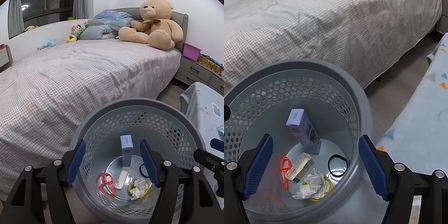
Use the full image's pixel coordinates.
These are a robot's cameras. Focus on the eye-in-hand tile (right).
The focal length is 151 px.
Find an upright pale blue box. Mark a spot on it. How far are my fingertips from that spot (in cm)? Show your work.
Where the fingertips would meet: at (317, 139), depth ≈ 12.9 cm
Upright pale blue box: at (303, 127), depth ≈ 32.5 cm
Ahead = object depth - fingertip depth = 32.5 - 12.9 = 19.6 cm
Right of the fingertips ≈ -2.8 cm
Down from the fingertips ≈ 2.8 cm
Total distance = √(ahead² + right² + down²) = √(19.6² + (-2.8)² + 2.8²) = 20.0 cm
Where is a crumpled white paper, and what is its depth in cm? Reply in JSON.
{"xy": [313, 186], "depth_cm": 30.4}
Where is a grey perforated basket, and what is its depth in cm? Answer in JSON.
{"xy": [291, 66], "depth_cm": 26.8}
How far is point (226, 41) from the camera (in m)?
0.333
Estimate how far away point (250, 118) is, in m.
0.304
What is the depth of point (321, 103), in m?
0.309
